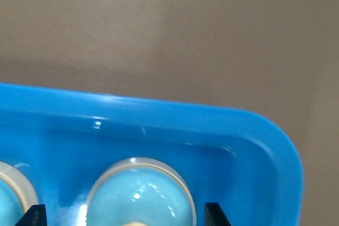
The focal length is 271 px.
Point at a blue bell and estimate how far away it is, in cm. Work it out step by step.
Location: (138, 220)
Endpoints: (86, 216), (195, 216)
Apparent size = 195 - 86 = 109 px
Physical size ≈ 5.6 cm
Distance from the camera = focal length × physical size / apparent size = 271 × 5.6 / 109 = 13.9 cm
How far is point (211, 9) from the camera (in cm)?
16.7
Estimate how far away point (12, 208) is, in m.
0.142
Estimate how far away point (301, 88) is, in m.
0.168
